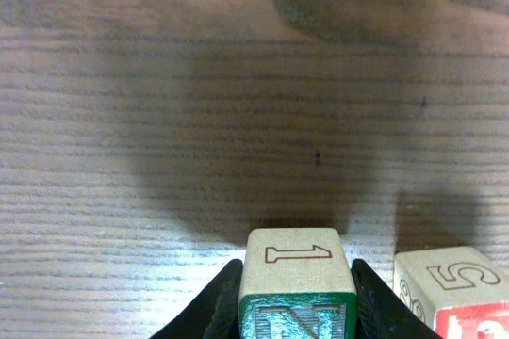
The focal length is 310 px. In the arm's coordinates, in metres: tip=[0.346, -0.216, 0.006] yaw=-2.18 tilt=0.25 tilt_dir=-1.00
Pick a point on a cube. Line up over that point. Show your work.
Cube: pixel (297, 298)
Where the gripper would land: (289, 277)
Offset right in the image ~ 0.000 m
Offset up in the image ~ 0.006 m (as if seen from straight overhead; perspective puts the point's pixel below the landing spot)
Image right, in the arm's axes = (cos(yaw), sin(yaw)) = (cos(-2.18), sin(-2.18)) = (-0.572, -0.820)
Image up, in the arm's axes = (-sin(yaw), cos(yaw)) = (0.820, -0.572)
Move = offset right * image right + offset up * image up = 0.000 * (-0.572, -0.820) + 0.006 * (0.820, -0.572) = (0.005, -0.003) m
Target = tip + move = (0.346, -0.216) + (0.005, -0.003) = (0.351, -0.219) m
Distance to move = sqrt(0.005**2 + (-0.003)**2) = 0.006 m
Lined up already (within 0.02 m)? 0.006 < 0.02, so yes
